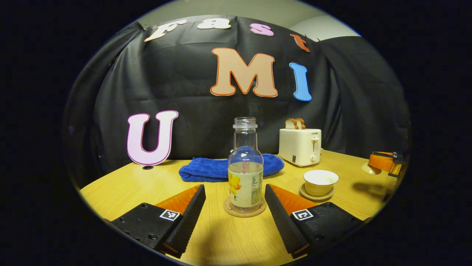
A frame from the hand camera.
To set a block down between the white teacup and the bottle at [245, 159] in the image, which side of the bottle at [245, 159] should it go on, right or left?
Right.

Hauling the white teacup over to the bottle at [245, 159], which side of the white teacup is the leading side, right or left?
Left.

